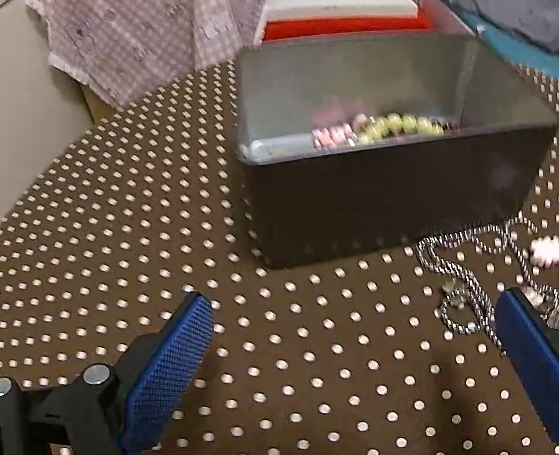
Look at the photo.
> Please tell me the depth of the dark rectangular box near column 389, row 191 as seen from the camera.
about 148 millimeters
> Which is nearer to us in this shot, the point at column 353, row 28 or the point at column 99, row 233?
the point at column 99, row 233
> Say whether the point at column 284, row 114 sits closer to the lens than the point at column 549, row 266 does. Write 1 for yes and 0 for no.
0
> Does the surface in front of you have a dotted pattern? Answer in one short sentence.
Yes, it is covered in pale dots on brown.
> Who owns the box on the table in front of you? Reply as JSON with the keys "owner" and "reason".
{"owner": null, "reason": "The photo doesn't show who owns the box, so I can't tell."}
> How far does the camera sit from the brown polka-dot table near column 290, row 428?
about 135 millimeters
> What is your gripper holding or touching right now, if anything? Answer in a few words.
Nothing, it's empty.
